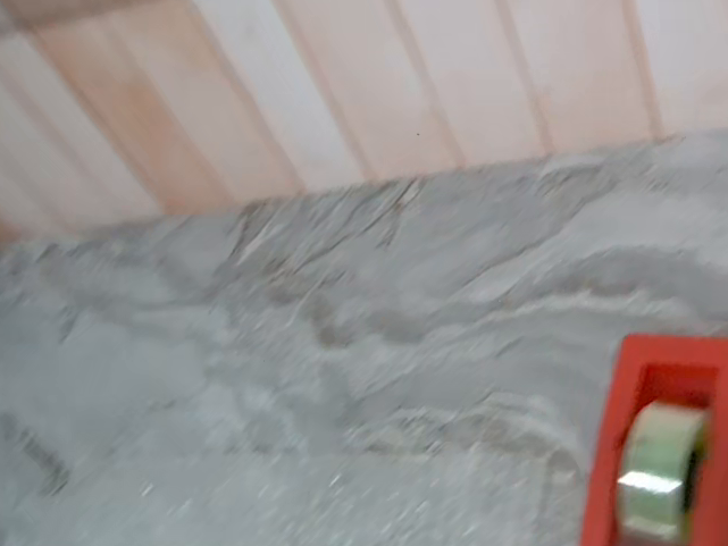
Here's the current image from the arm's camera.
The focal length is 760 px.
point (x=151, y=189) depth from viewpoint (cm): 69.3
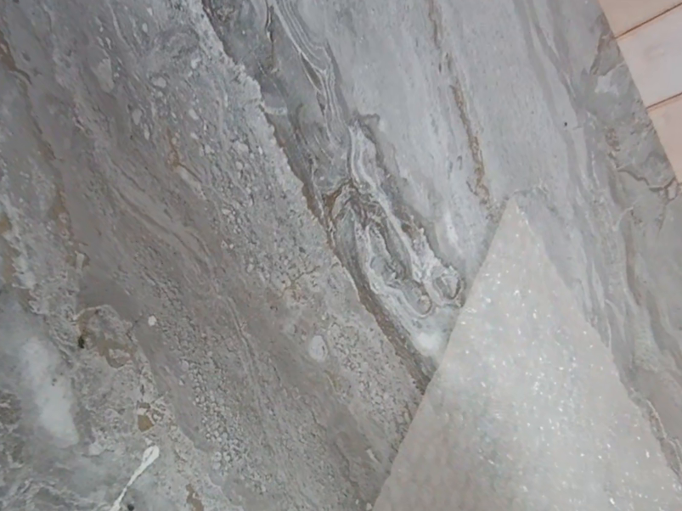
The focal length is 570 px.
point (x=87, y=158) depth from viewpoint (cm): 18.8
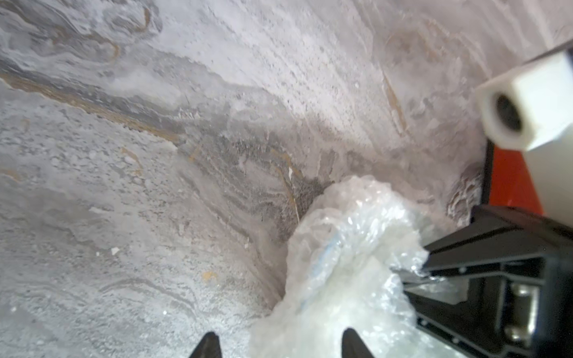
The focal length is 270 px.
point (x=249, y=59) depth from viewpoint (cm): 17.8
